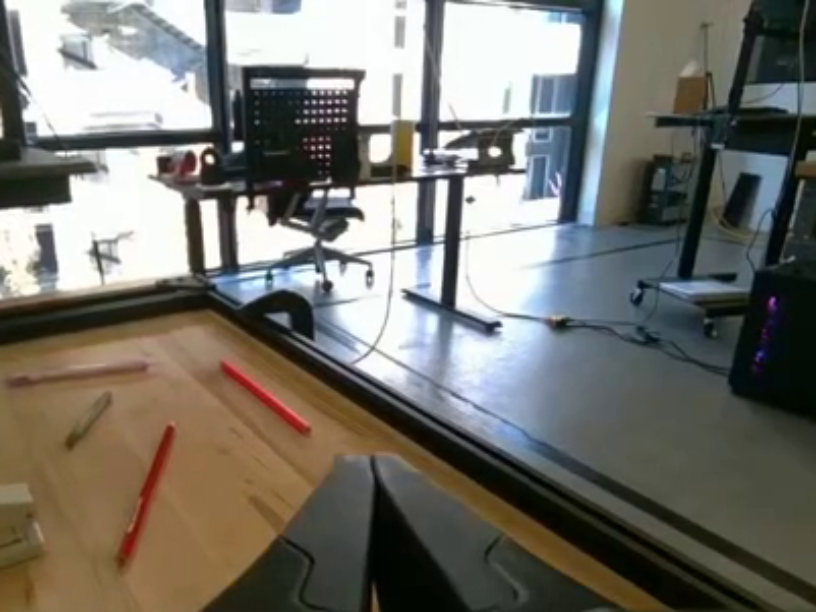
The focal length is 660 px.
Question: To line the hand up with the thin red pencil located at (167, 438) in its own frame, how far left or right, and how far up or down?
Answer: Move 122mm to the left and 171mm down.

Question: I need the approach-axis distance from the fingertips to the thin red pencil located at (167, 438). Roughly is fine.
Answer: Something like 357mm.

